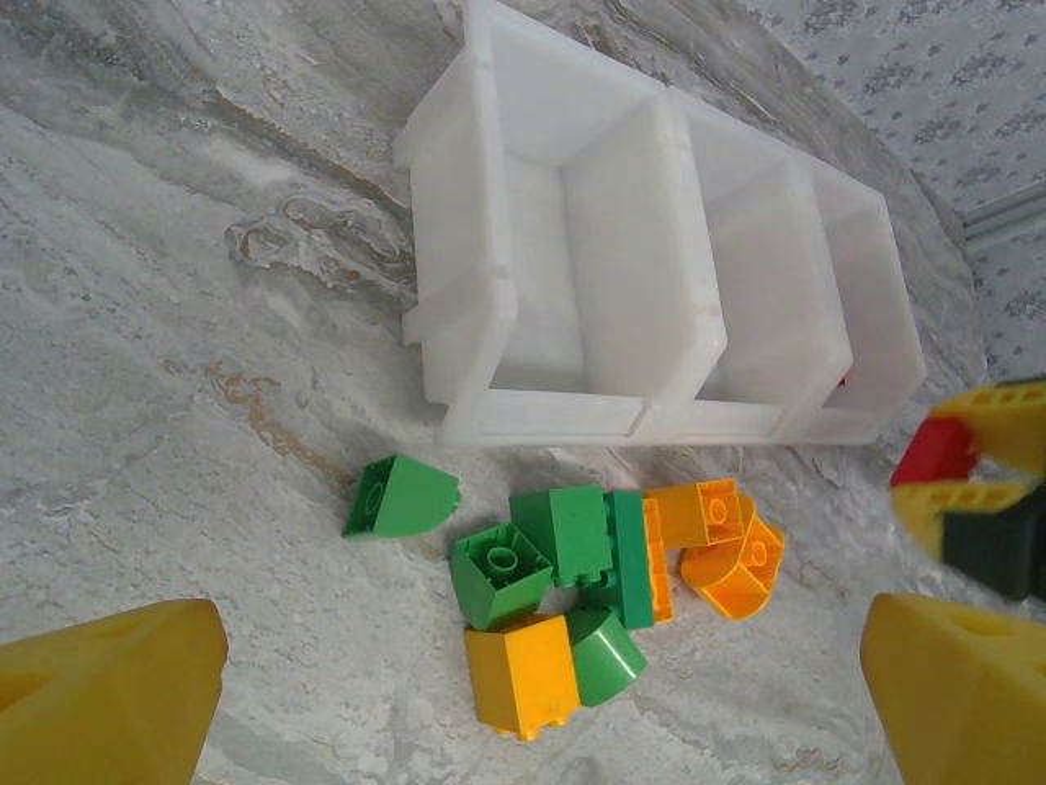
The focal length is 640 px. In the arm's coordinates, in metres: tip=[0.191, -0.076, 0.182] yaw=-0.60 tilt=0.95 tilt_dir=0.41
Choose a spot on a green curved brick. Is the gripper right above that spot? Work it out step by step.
Green curved brick: at (404, 497)
Where the gripper would land: (245, 614)
Gap right in the picture ≈ 0.044 m
Gap up in the picture ≈ 0.042 m
Picture right, in the arm's axes = (cos(yaw), sin(yaw)) = (cos(-0.60), sin(-0.60)) = (0.825, -0.565)
Picture up, in the arm's axes = (-sin(yaw), cos(yaw)) = (0.565, 0.825)
Move = gap right × picture right + gap up × picture up = 0.044 × (0.825, -0.565) + 0.042 × (0.565, 0.825) = (0.060, 0.010) m
Target = tip + move = (0.191, -0.076) + (0.060, 0.010) = (0.251, -0.066) m
Distance to move = √(0.060² + 0.010²) = 0.061 m
Lined up (within 0.02 m)? 0.061 ≥ 0.02, so no
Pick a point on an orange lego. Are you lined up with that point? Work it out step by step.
Orange lego: at (525, 682)
Where the gripper would land: (245, 614)
Gap right in the picture ≈ 0.102 m
Gap up in the picture ≈ -0.026 m
Picture right, in the arm's axes = (cos(yaw), sin(yaw)) = (cos(-0.60), sin(-0.60)) = (0.825, -0.565)
Picture up, in the arm's axes = (-sin(yaw), cos(yaw)) = (0.565, 0.825)
Move = gap right × picture right + gap up × picture up = 0.102 × (0.825, -0.565) + (-0.026) × (0.565, 0.825) = (0.069, -0.079) m
Target = tip + move = (0.191, -0.076) + (0.069, -0.079) = (0.260, -0.155) m
Distance to move = √(0.069² + (-0.079)²) = 0.105 m
Lined up (within 0.02 m)? 0.105 ≥ 0.02, so no
